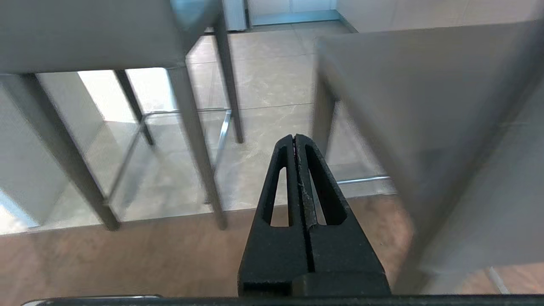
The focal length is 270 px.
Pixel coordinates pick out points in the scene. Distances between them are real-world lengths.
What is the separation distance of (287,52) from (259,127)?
0.825 metres

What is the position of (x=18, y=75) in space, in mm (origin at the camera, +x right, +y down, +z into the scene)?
(-478, -150, 506)

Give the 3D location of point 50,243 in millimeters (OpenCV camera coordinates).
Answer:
(-672, 268, 813)

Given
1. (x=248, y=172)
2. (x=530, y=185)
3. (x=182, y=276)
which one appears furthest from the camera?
(x=248, y=172)

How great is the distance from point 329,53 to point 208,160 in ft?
1.238

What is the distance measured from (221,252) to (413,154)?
667 millimetres

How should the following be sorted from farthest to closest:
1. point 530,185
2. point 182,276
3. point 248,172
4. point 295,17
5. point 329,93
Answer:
point 295,17, point 248,172, point 182,276, point 329,93, point 530,185

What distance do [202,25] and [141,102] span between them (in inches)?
37.95

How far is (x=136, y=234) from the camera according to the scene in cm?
82.9

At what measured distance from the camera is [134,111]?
1.027 metres

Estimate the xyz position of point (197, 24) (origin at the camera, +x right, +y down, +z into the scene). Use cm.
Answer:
(-15.5, -26.9, 55.8)

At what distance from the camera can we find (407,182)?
224 mm

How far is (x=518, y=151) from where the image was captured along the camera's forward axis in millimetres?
128

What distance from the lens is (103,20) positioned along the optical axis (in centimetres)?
43.0

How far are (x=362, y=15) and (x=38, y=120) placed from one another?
1.727 m

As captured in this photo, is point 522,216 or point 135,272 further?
point 135,272

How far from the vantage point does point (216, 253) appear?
30.66 inches

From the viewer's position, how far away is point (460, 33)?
0.455 meters

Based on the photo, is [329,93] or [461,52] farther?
[329,93]

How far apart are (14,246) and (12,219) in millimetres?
115

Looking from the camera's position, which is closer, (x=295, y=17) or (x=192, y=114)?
(x=192, y=114)

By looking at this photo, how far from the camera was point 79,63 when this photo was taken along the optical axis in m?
0.482

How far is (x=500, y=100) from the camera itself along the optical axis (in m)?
0.128
